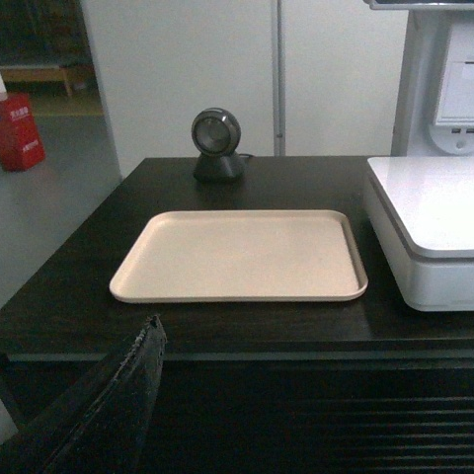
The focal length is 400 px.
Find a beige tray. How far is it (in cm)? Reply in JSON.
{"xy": [206, 256], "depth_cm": 53.0}
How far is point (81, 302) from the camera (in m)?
0.451
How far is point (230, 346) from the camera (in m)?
0.397
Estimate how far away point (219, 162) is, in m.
0.749
